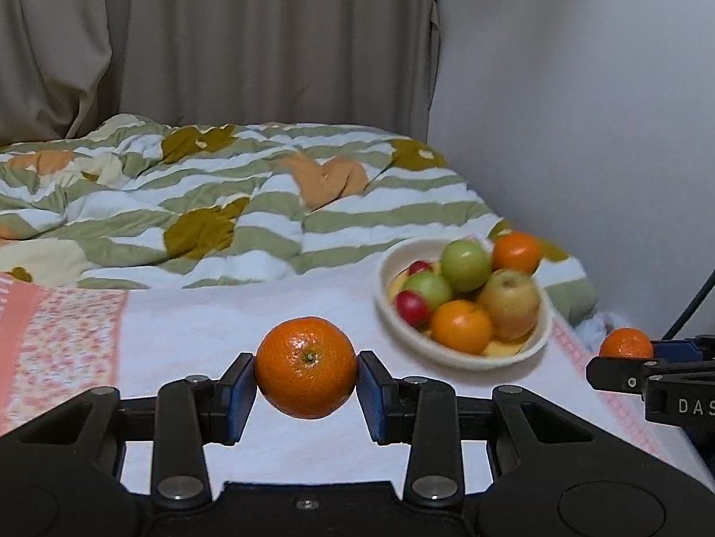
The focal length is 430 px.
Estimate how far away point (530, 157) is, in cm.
102.8
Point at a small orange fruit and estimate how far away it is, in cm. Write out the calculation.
Location: (306, 359)
Opposite edges: (306, 317), (306, 418)
Span in the image = 418 - 317 = 101 px
Real span ≈ 3.5 cm
Depth = focal length * real span / span in the image = 430 * 3.5 / 101 = 14.9 cm
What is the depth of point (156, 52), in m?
1.212
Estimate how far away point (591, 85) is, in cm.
77.2
